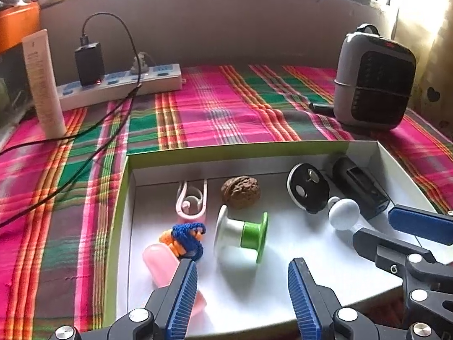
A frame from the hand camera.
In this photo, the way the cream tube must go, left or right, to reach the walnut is right.
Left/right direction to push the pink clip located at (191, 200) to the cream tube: left.
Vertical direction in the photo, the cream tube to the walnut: down.
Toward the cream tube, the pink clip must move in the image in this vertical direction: up.
